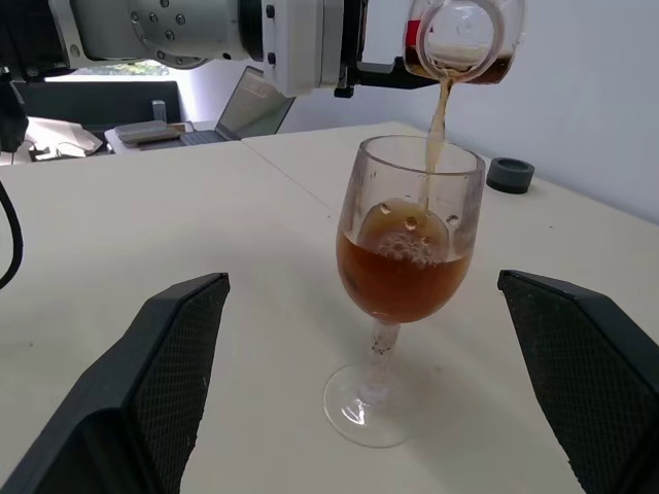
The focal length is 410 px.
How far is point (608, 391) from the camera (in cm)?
6.5
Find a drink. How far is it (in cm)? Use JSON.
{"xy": [399, 273], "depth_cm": 18.4}
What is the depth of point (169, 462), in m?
0.07
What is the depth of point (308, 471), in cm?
22.9
